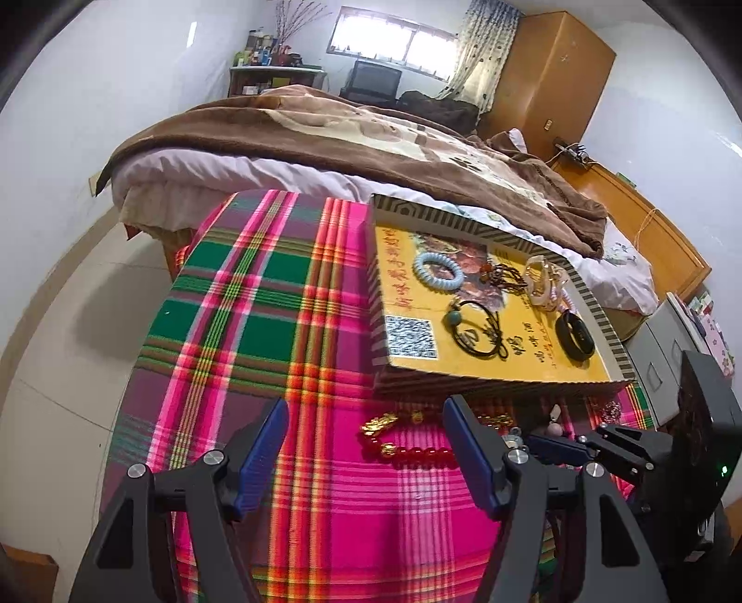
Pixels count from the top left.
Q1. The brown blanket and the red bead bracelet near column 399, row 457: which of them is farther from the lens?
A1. the brown blanket

